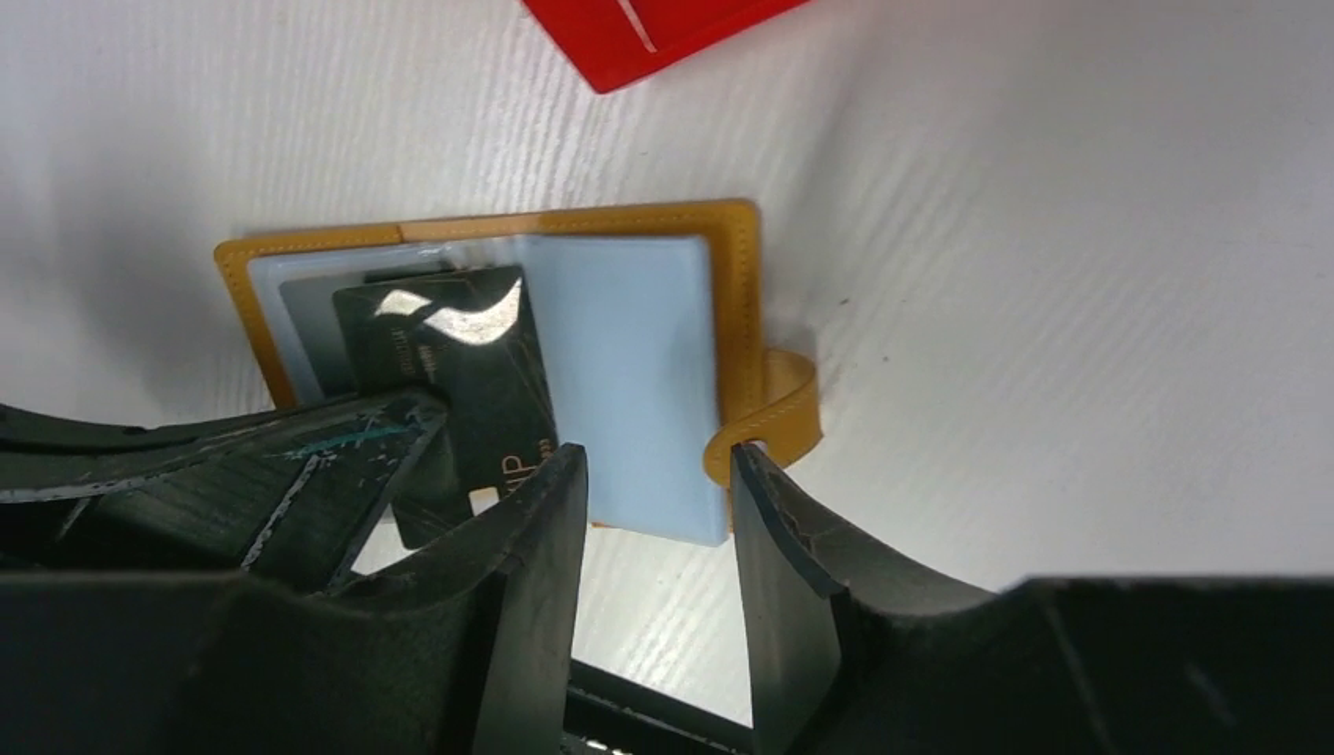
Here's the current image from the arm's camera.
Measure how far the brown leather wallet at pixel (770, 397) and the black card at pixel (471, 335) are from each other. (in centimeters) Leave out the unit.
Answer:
9.0
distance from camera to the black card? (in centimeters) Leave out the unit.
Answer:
20.3
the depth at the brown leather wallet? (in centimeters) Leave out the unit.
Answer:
19.5
